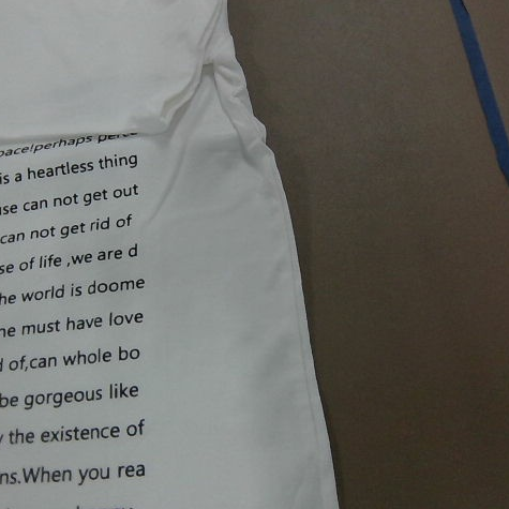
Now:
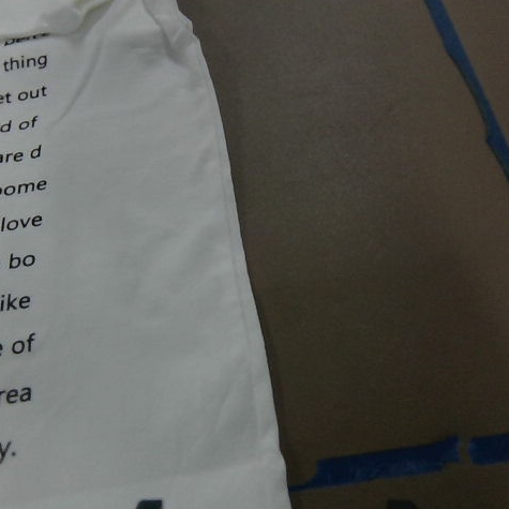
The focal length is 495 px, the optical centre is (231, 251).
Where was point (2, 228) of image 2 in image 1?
[110, 323]
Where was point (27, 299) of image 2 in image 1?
[135, 389]
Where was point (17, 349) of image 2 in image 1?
[131, 432]
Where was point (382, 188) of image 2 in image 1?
[432, 305]
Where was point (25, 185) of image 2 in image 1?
[126, 283]
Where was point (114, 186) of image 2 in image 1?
[201, 289]
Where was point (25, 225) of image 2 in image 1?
[129, 321]
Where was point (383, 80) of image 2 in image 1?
[438, 196]
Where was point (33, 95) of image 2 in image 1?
[126, 193]
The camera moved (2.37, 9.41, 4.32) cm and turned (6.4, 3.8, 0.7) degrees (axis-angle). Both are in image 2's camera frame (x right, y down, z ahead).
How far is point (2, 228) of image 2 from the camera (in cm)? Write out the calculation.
In image 1: (110, 323)
Lens distortion: small
Corrected for the turn = (110, 323) rotated by (-6.4, -3.8, -0.7) degrees = (73, 384)
Shift in y = 384 - 228 = 156 px
Pixels from centre = 384 - 251 = 133 px
Depth = (focal length * move down - pixels from centre * move ahead) / shift = (495 * 9.41 - 133 * 4.32) / 156 = (4657.95 - 574.56) / 156 = 4083.39 / 156 = 26.2 cm
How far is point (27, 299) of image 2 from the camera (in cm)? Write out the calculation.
In image 1: (135, 389)
Lens distortion: small
Corrected for the turn = (135, 389) rotated by (-6.4, -3.8, -0.7) degrees = (98, 455)
Shift in y = 455 - 299 = 156 px
Pixels from centre = 455 - 251 = 204 px
Depth = (focal length * move down - pixels from centre * move ahead) / shift = (495 * 9.41 - 204 * 4.32) / 156 = (4657.95 - 881.28) / 156 = 3776.67 / 156 = 24.2 cm
